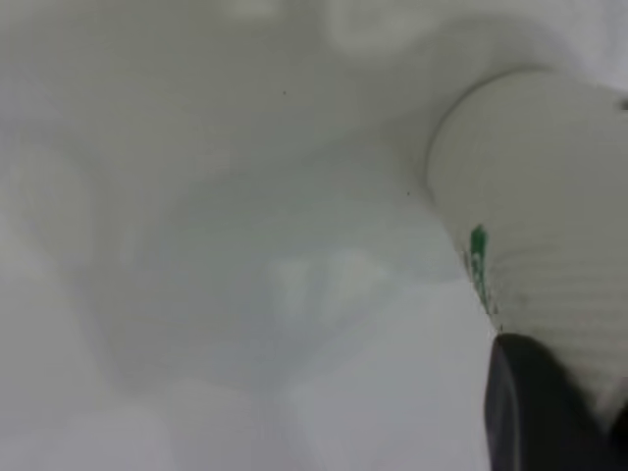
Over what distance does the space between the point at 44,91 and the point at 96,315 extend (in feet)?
0.262

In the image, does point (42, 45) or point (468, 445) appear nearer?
point (42, 45)

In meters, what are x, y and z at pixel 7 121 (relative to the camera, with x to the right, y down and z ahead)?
(-0.093, -0.036, 0.179)

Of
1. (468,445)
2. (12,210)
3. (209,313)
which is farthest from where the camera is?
(468,445)

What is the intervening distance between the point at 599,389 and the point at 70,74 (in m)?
0.159

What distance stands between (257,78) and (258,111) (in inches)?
0.41

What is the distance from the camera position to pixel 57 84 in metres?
0.177

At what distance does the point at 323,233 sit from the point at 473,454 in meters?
0.146

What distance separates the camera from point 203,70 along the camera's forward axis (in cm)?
18.3

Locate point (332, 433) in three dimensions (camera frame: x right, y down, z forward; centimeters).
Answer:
(0.5, 8.4, 26.5)

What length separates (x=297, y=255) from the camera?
21.9cm

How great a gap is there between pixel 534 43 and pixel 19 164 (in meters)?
0.168

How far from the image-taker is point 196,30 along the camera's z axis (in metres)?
0.177

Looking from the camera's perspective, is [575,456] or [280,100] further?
[280,100]

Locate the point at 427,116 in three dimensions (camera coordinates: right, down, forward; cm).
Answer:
(3.6, -4.3, 20.3)

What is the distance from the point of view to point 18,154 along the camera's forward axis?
0.184 m

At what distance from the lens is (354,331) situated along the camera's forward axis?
240mm

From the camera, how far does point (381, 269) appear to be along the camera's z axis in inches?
9.01

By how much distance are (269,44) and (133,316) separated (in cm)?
10.7

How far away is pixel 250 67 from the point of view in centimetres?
18.5

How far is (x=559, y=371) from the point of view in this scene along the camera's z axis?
112mm

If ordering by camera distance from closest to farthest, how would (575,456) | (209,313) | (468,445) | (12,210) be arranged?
(575,456) → (12,210) → (209,313) → (468,445)

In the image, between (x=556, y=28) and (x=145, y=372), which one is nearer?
(x=556, y=28)
